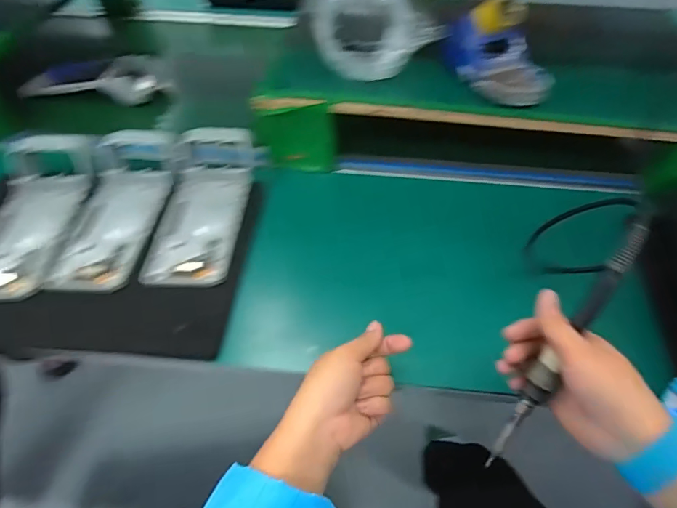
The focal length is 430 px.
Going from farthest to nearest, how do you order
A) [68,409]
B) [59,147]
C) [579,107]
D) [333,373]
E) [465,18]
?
[68,409]
[579,107]
[59,147]
[465,18]
[333,373]

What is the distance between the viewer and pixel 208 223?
510 millimetres

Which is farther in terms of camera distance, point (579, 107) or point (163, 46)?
point (163, 46)

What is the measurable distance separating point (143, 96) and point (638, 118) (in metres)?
0.767

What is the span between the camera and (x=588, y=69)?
0.618 m

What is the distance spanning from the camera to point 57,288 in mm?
453

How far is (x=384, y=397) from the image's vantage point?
0.344 m

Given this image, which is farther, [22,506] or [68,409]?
[68,409]

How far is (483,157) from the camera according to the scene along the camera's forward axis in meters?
0.792

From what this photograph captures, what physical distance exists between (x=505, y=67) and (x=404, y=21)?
138 millimetres

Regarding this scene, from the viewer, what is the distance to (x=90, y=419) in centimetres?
114.1

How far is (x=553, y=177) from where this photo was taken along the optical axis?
0.609 metres

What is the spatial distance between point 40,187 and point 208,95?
547 mm

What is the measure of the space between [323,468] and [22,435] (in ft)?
3.287

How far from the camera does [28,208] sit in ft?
1.774

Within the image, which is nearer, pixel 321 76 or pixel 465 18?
pixel 465 18

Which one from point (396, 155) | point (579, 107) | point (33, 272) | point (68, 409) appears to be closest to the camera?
point (33, 272)

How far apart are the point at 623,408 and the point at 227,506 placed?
0.850 feet

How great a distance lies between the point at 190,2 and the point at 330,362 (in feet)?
3.147

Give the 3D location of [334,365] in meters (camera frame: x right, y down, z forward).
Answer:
(-0.002, 0.084, 0.321)

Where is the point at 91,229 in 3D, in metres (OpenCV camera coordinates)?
(-0.284, -0.029, 0.512)

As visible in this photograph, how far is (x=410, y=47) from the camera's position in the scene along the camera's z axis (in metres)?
0.521

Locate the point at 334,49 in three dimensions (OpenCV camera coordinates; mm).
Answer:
(-4, -246, 518)
